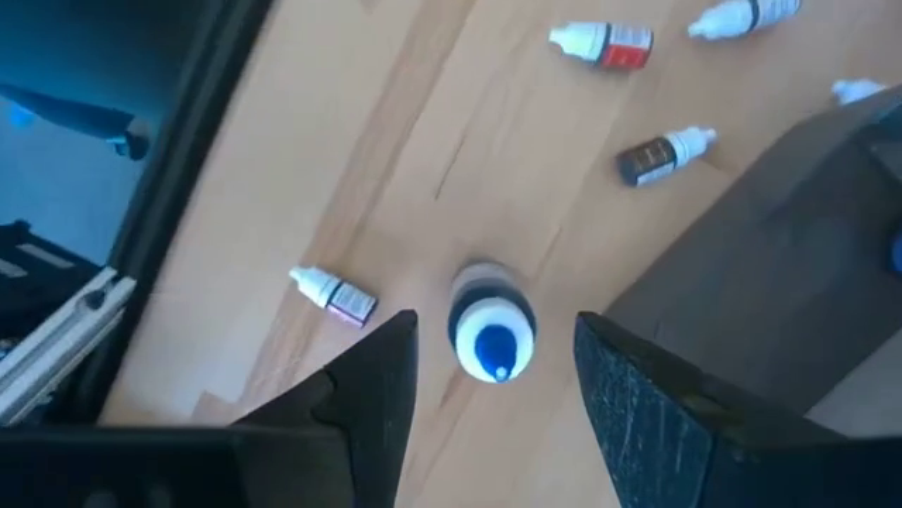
the bottle located at 653,160 width estimate - 1.7 centimeters
physical length of the bottle located at 653,160 - 5.1 centimeters
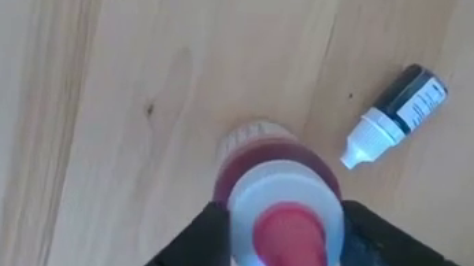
the small dark food coloring bottle located at 417,93 width estimate - 1.7 centimeters
physical length of the small dark food coloring bottle located at 417,93 - 4.8 centimeters
